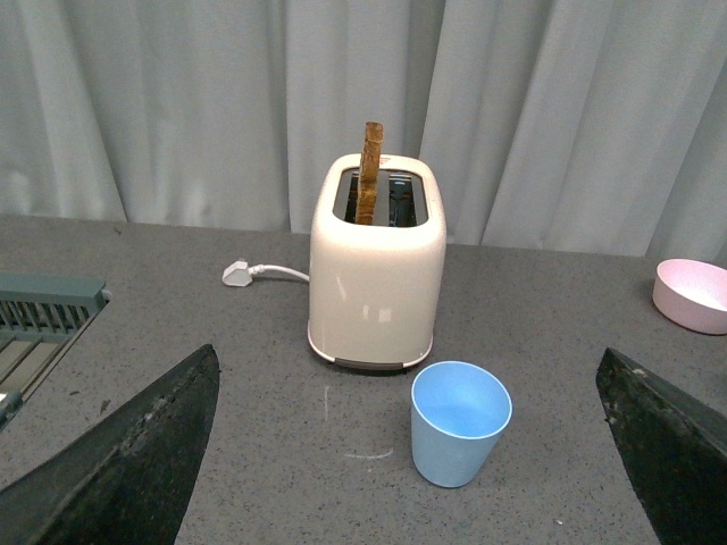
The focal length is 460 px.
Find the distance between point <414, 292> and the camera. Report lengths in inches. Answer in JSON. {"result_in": 16.5}
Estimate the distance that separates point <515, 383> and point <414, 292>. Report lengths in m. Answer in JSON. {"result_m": 0.163}
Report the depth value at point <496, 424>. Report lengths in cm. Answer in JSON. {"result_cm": 35.7}
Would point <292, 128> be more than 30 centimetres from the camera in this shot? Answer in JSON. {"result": true}
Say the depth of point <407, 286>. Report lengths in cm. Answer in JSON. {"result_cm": 41.4}
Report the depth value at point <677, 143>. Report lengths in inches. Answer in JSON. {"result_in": 24.3}
